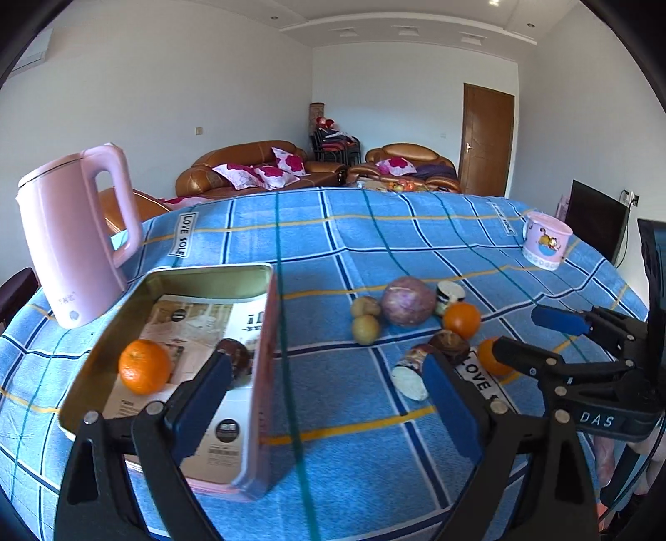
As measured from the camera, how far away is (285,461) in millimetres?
132

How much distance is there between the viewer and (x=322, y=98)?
3624 millimetres

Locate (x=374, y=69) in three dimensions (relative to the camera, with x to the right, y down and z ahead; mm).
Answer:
(815, -3581, 3045)

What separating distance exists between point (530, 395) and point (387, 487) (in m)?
0.149

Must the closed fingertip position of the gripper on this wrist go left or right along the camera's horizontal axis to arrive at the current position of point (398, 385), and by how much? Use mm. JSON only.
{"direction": "right", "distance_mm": 53}

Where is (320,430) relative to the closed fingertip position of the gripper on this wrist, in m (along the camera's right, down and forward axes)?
(-0.003, 0.063, 0.020)

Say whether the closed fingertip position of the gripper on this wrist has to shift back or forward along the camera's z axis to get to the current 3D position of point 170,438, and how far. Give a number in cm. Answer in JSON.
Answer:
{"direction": "back", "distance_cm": 7.3}

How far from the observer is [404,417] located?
0.156 meters

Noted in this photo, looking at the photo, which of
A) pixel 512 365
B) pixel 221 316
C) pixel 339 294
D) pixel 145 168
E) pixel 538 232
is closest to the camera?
pixel 512 365

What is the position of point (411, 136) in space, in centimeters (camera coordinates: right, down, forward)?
(138.6, -241.2, 346.8)

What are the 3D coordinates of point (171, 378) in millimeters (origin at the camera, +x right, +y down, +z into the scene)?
(-130, 79, 176)

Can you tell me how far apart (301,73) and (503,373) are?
186.94 inches

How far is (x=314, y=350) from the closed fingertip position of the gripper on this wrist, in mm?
85

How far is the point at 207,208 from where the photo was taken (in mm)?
391

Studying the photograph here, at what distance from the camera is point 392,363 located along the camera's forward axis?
19.9cm

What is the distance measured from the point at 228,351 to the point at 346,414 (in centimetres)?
9.6

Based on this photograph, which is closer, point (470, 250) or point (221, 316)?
point (221, 316)

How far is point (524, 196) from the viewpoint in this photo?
2.836 m

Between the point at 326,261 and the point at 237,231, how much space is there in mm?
152

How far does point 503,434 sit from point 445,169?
374.6 centimetres

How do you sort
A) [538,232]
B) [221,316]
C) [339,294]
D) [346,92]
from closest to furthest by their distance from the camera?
[221,316], [339,294], [538,232], [346,92]

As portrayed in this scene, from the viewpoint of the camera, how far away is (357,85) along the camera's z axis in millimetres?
3305

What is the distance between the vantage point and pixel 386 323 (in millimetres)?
239

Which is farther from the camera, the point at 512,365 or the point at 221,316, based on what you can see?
the point at 221,316

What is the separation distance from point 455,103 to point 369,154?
1.762 m

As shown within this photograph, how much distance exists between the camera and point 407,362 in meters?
0.165

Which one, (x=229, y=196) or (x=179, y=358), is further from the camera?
(x=229, y=196)
